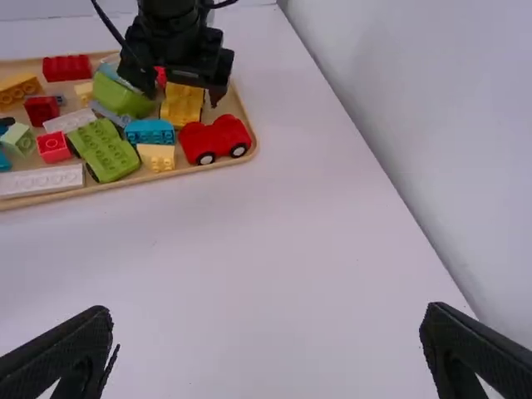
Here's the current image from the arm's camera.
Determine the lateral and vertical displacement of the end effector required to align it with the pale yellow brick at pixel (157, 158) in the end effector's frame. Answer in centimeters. Aligning the claw with the pale yellow brick at pixel (157, 158) in the end effector's frame takes 14.3 cm to the left and 5.7 cm down.
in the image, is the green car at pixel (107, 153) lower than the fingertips Nope.
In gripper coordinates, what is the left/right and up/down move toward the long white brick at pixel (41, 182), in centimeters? To line the gripper up with the long white brick at pixel (41, 182) in its own frame, it should move 27.6 cm to the left and 7.6 cm down.
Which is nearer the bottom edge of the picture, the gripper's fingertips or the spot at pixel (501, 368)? The spot at pixel (501, 368) is nearer the bottom of the picture than the gripper's fingertips.
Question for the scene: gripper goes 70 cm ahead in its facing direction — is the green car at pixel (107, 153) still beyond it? nope
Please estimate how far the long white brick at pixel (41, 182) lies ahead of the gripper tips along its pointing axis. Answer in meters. Approximately 0.293 m.
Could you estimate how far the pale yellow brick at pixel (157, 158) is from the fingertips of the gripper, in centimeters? 36.3 cm.
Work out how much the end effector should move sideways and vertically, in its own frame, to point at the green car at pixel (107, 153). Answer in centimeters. The in-plane displacement from the gripper axis to the green car at pixel (107, 153) amounts to 20.8 cm to the left and 5.2 cm down.
